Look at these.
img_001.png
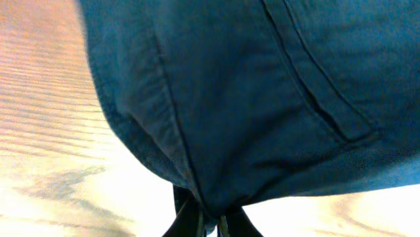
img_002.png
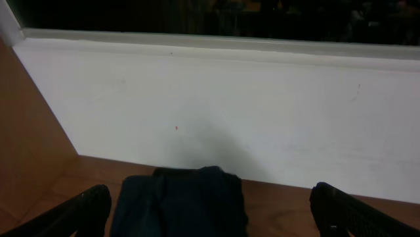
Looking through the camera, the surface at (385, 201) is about 54.5 cm away.
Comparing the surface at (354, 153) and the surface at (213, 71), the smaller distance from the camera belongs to the surface at (213, 71).
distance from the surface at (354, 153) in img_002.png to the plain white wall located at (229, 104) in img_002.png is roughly 30.3 cm
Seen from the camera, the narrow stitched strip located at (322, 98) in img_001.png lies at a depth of 21.2 cm.
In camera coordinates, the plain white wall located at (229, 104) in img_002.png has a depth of 45.2 cm.
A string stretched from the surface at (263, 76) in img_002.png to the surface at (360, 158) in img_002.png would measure 30.4 cm.
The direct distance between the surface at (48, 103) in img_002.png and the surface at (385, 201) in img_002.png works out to 90.9 cm.
